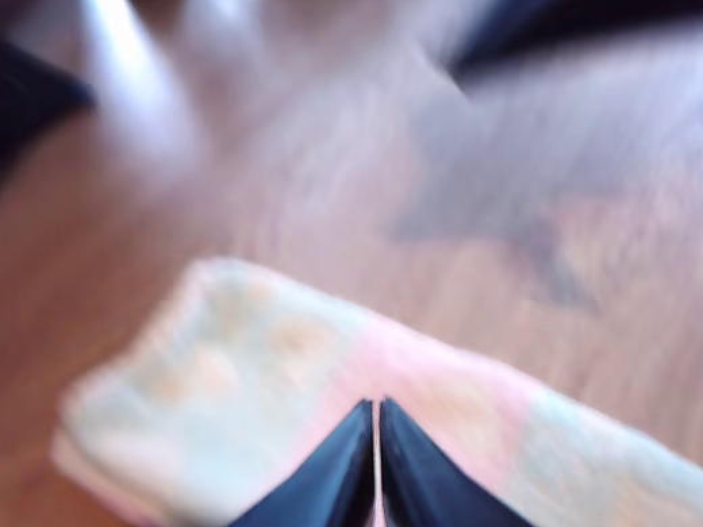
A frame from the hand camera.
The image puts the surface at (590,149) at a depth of thirty-nine centimetres.
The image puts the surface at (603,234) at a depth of thirty-four centimetres.
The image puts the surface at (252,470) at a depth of twenty-five centimetres.
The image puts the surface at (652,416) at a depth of twenty-six centimetres.
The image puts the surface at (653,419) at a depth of twenty-six centimetres.
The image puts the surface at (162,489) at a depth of twenty-four centimetres.
